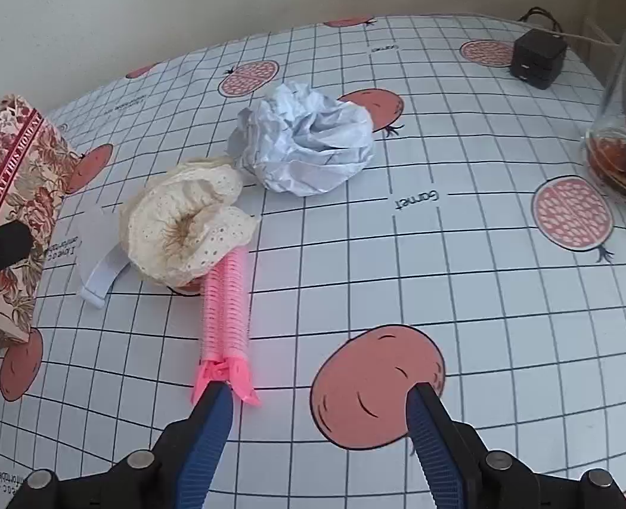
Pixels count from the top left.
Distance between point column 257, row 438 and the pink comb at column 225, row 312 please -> Around 7.0 cm
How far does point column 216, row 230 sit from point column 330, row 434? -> Around 12.6 cm
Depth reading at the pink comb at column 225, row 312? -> Around 19.3 cm
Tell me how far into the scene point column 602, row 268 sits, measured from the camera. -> Around 18.1 cm
